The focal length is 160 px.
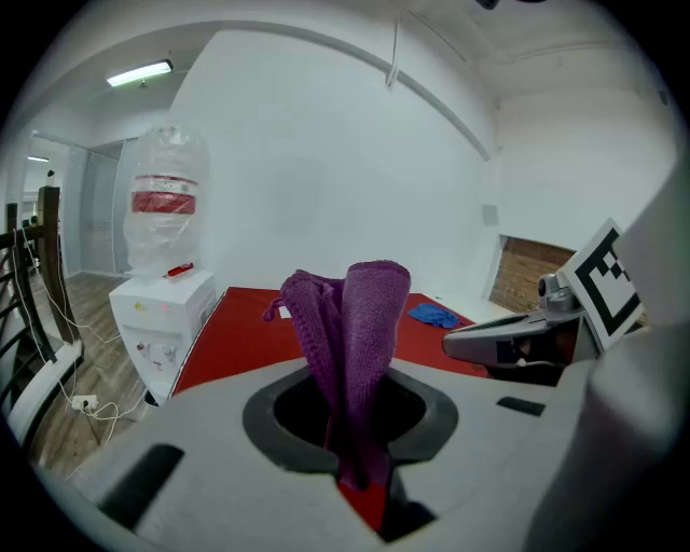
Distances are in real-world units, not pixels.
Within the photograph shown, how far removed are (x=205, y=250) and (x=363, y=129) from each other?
928 millimetres

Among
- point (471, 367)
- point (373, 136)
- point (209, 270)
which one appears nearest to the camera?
point (471, 367)

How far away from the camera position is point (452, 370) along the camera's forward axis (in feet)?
1.34

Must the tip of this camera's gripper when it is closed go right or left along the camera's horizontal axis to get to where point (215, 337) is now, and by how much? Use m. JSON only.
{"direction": "left", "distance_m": 0.362}

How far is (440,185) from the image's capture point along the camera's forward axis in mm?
941

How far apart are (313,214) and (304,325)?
2.302ft

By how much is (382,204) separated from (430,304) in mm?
653

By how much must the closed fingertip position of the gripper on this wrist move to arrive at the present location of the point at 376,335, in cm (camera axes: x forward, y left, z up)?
(-3.5, -0.7, 2.4)

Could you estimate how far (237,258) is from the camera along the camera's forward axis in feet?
2.03

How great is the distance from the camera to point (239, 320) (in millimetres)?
454

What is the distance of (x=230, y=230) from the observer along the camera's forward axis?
575 millimetres

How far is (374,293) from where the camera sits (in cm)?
8.2

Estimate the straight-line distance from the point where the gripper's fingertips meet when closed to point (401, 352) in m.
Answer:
0.45

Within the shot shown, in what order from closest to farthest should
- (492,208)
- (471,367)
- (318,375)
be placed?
(318,375) < (471,367) < (492,208)

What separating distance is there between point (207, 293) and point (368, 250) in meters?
0.76

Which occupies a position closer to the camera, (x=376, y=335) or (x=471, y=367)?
(x=376, y=335)

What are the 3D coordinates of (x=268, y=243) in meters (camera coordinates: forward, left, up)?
(0.656, 0.333, 0.138)

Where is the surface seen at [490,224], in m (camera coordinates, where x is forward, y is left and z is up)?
(1.272, -1.432, 0.503)

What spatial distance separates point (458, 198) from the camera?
1.05m

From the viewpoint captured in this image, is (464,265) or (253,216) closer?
(253,216)

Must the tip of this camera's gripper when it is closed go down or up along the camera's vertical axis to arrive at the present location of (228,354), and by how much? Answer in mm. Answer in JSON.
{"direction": "down", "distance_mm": 139}

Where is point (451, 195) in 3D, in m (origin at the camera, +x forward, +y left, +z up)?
(1.009, -0.773, 0.587)

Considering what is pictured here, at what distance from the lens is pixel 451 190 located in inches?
39.10

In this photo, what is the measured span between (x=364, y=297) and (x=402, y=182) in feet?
3.18

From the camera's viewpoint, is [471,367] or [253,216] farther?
[253,216]

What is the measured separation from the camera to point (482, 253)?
53.77 inches

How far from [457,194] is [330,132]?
1.02m
